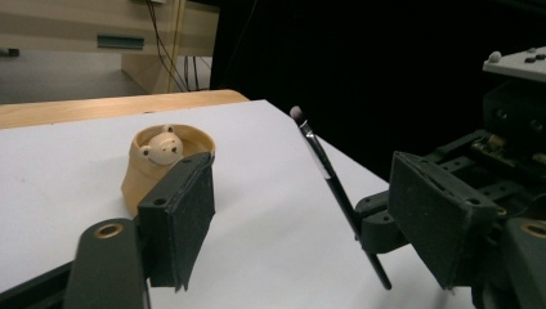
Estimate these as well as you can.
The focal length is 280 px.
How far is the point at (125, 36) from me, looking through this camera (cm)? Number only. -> 134.4
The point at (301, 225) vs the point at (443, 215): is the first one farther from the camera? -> yes
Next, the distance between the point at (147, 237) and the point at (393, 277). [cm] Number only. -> 32.2
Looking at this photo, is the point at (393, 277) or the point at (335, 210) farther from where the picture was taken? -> point at (335, 210)
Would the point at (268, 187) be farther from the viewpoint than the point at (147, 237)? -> yes
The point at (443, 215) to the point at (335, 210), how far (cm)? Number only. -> 32.0
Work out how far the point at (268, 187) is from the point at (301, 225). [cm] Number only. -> 7.3
